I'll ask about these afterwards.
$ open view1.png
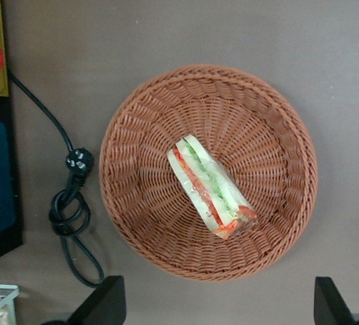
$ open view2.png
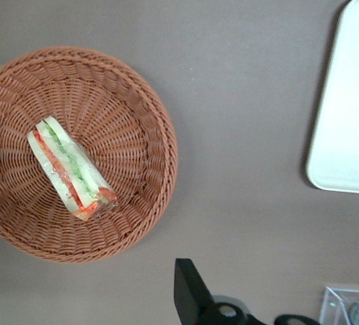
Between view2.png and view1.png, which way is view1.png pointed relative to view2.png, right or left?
left

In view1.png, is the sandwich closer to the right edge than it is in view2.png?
yes

